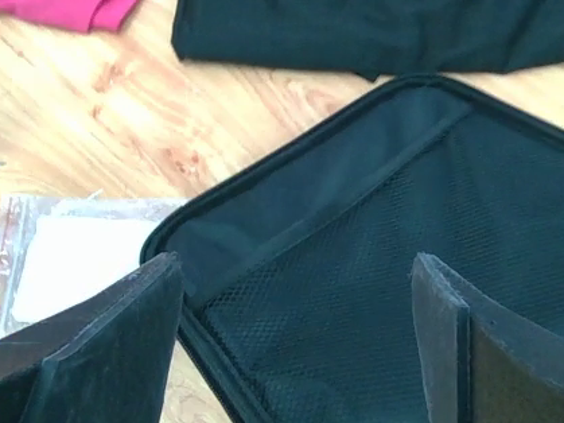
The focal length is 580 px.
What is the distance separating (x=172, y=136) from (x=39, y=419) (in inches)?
13.10

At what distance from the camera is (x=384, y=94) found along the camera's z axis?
15.96 inches

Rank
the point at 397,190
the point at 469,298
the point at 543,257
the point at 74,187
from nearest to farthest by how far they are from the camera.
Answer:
1. the point at 469,298
2. the point at 543,257
3. the point at 397,190
4. the point at 74,187

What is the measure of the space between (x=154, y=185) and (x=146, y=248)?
0.055 m

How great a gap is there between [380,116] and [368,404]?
0.209m

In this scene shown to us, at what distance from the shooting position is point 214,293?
312mm

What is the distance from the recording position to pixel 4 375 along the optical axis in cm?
7.6

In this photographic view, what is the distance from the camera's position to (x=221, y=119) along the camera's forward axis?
40.6 cm

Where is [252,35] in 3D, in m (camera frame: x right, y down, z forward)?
(-0.021, -0.127, 0.416)

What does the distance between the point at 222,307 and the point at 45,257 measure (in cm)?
12.7

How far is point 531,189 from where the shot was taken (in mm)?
330

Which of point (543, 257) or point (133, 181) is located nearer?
point (543, 257)

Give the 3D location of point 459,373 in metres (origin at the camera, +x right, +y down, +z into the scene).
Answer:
(0.031, 0.028, 0.100)

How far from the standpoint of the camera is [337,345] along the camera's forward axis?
0.284 metres

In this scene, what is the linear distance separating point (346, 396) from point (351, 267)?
0.074 metres

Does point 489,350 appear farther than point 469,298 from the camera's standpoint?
No

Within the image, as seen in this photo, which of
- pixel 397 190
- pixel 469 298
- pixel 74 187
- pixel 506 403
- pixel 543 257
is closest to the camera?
pixel 506 403

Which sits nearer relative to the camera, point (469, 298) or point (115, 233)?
point (469, 298)

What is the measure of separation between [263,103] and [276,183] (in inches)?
2.91

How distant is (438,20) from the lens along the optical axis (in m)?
0.423

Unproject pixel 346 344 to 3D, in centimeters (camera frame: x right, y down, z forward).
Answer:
(3.2, 6.5, 28.4)

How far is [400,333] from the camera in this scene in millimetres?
284

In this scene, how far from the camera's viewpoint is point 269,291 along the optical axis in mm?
308
